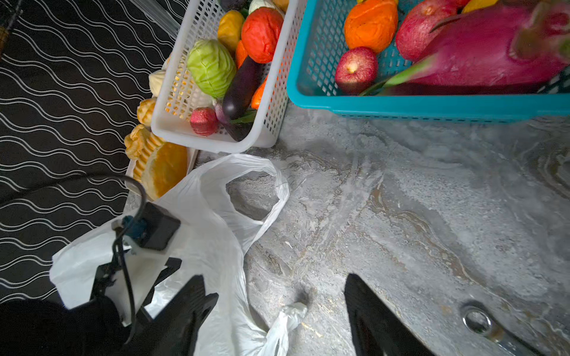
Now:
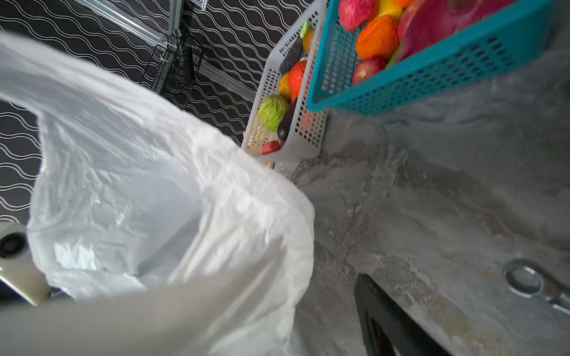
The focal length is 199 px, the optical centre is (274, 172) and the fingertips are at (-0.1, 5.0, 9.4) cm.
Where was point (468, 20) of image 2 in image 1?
[519, 72]
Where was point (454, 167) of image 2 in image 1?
[428, 204]
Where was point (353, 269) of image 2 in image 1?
[314, 287]
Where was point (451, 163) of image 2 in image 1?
[425, 199]
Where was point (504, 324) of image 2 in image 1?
[453, 351]
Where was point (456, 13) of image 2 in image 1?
[514, 59]
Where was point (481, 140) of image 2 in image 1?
[456, 184]
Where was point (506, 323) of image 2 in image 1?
[454, 350]
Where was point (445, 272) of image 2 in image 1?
[410, 303]
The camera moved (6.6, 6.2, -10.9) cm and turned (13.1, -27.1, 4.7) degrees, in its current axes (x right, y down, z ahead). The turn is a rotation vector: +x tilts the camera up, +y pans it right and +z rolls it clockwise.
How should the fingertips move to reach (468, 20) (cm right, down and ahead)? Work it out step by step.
In image 1: (519, 72)
Lens distortion: small
Corrected for the turn = (519, 72) rotated by (-13.1, 27.1, -4.7) degrees = (970, -32)
Parallax in x = 970 − 468 = 502 px
Pixels from centre = 970 − 274 = 696 px
Depth = (focal length × move right − pixels from centre × move ahead) / parallax = (199 × 6.6 − 696 × (-10.9)) / 502 = (1313.4 − (-7586.4)) / 502 = 8899.8 / 502 = 17.7 cm
Right of the camera ≈ 17.3 cm
Down from the camera ≈ -12.7 cm
Offset = (right, down, depth) − fingertips = (17.3, -12.7, 17.7) − (-0.1, 5.0, 9.4) = (17.4, -17.7, 8.3) cm
Between the fingers? no
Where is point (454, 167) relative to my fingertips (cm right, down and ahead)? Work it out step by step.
In image 1: (428, 204)
Lens distortion: small
Corrected for the turn = (428, 204) rotated by (-13.1, 27.1, -4.7) degrees = (746, 276)
Parallax in x = 746 − 454 = 292 px
Pixels from centre = 746 − 274 = 472 px
Depth = (focal length × move right − pixels from centre × move ahead) / parallax = (199 × 6.6 − 472 × (-10.9)) / 292 = (1313.4 − (-5144.8)) / 292 = 6458.2 / 292 = 22.1 cm
Right of the camera = (x − centre x) × depth / focal length = (454 − 274) × 22.1 / 199 = 20.0 cm
Down from the camera = (y − centre y) × depth / focal length = (167 − 172) × 22.1 / 199 = -0.6 cm
Offset = (right, down, depth) − fingertips = (20.0, -0.6, 22.1) − (-0.1, 5.0, 9.4) = (20.1, -5.6, 12.7) cm
Between the fingers? no
